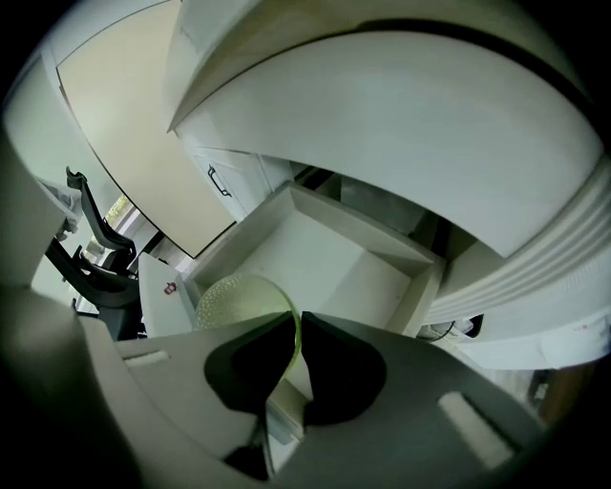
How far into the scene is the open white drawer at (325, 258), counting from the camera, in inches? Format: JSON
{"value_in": 8.6}
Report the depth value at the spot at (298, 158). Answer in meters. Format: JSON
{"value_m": 0.129}
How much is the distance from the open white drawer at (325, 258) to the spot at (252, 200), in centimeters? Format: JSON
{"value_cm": 23.3}
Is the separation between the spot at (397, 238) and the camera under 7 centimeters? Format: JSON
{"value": false}
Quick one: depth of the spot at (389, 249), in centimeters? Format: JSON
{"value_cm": 17.2}
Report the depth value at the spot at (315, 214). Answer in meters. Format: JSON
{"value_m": 0.241}
